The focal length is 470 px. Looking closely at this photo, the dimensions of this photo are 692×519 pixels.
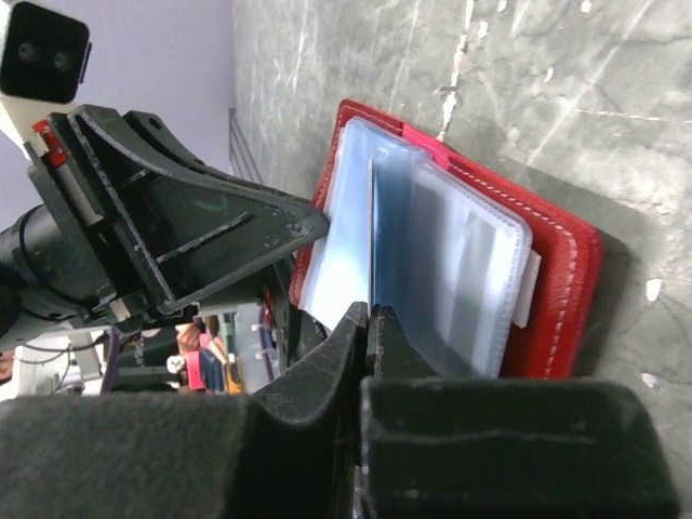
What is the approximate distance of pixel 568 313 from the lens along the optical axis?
3.67 inches

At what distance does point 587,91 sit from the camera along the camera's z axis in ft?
0.30

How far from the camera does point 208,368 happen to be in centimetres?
102.2

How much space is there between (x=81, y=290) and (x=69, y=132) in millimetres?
76

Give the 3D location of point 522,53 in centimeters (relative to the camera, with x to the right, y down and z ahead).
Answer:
(4.3, -5.0, 11.0)

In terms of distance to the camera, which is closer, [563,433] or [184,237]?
[563,433]

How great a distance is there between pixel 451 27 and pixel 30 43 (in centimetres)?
19.6

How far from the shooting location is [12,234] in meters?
0.24

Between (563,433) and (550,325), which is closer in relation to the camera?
(563,433)

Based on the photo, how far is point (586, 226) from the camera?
0.09 meters

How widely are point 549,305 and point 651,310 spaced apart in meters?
0.02

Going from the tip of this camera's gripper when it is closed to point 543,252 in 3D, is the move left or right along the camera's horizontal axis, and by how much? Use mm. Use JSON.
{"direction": "right", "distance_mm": 35}

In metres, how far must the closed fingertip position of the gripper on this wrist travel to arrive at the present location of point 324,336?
0.16

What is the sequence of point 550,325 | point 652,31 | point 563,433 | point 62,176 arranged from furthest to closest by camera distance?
point 62,176 > point 550,325 > point 652,31 > point 563,433

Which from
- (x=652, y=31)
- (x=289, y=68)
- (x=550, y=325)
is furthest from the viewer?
(x=289, y=68)

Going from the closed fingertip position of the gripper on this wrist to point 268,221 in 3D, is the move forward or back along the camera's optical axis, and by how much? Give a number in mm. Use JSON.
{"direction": "forward", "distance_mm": 75}

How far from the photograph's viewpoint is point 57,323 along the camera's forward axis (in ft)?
0.89

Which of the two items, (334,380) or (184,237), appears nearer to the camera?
(334,380)

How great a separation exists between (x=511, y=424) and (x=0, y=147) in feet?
2.26

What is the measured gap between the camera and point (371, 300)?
174mm

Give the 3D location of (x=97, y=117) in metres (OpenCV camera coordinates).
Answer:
(-0.111, -0.064, 0.222)

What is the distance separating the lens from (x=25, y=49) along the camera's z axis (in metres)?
0.22

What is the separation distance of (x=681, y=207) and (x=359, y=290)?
127mm

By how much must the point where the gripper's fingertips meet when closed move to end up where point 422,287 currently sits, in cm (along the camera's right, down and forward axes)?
(1.6, -0.9, 0.7)

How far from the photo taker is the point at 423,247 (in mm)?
154

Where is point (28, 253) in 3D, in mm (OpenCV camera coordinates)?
(-151, -3, 240)

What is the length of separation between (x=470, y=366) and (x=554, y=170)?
0.178 ft
